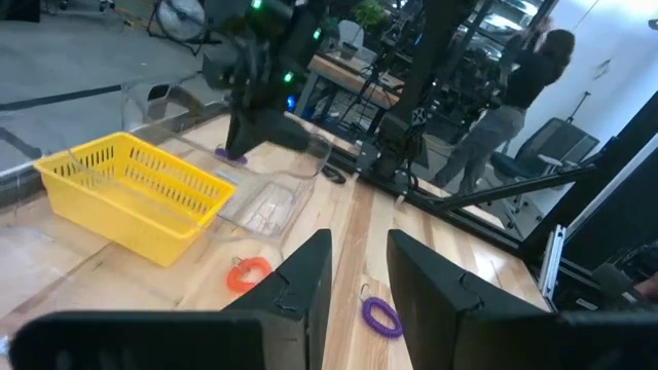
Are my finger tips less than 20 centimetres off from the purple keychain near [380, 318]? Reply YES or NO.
NO
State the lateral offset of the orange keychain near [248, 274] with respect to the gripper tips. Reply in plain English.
That's 10.2 centimetres left.
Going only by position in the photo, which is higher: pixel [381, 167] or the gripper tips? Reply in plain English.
In the photo, pixel [381, 167] appears higher than the gripper tips.
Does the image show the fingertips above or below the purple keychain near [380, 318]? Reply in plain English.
In the image, the fingertips are above the purple keychain near [380, 318].
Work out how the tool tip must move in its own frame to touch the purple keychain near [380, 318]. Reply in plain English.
You'd move 4.9 centimetres right, 22.8 centimetres down and 22.6 centimetres forward.
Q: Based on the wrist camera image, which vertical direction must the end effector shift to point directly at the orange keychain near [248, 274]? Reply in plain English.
It's down.
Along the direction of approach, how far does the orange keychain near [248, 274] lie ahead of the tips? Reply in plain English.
Estimated 21.2 centimetres.
